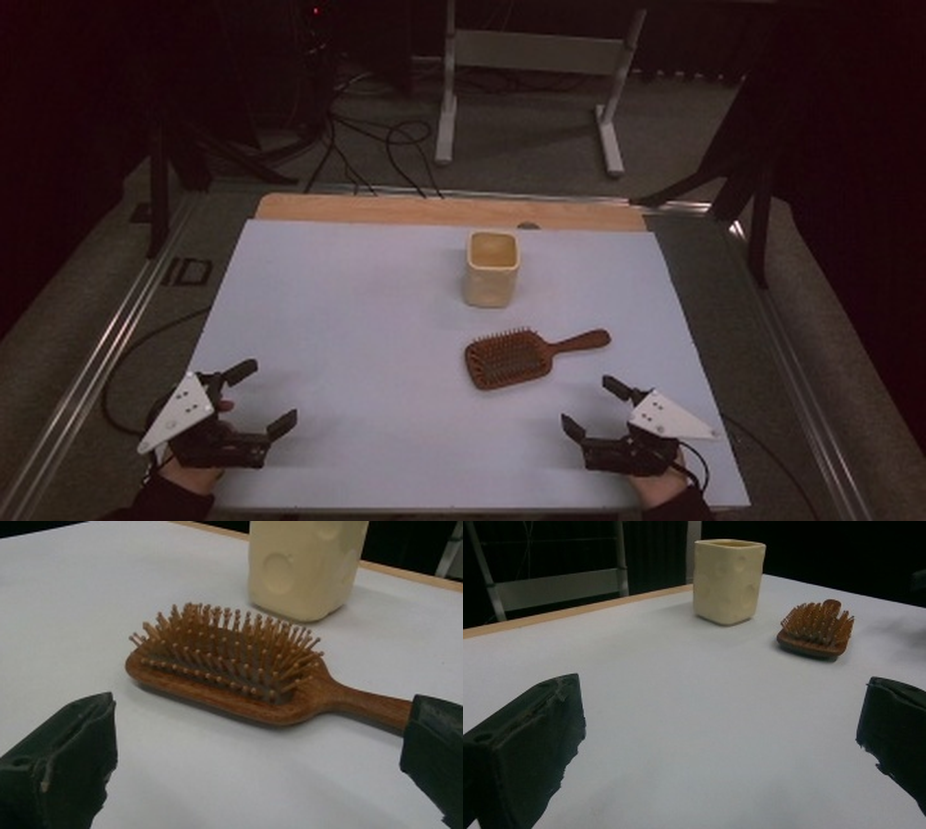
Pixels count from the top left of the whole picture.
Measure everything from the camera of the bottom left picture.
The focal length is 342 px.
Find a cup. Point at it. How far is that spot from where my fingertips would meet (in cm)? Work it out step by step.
Where the fingertips would meet: pixel (250, 718), depth ≈ 11.2 cm
Cup: pixel (308, 554), depth ≈ 26.4 cm
Forward = object depth − fingertip depth = 26.4 − 11.2 = 15.2 cm
Right of the fingertips ≈ 5.7 cm
Down from the fingertips ≈ -11.5 cm
Total distance = √(forward² + right² + down²) = √(15.2² + 5.7² + (-11.5)²) = 19.9 cm
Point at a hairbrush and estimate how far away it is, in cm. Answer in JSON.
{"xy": [237, 664], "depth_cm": 20.7}
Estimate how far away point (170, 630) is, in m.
0.23
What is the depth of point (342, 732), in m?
0.20
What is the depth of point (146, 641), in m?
0.23
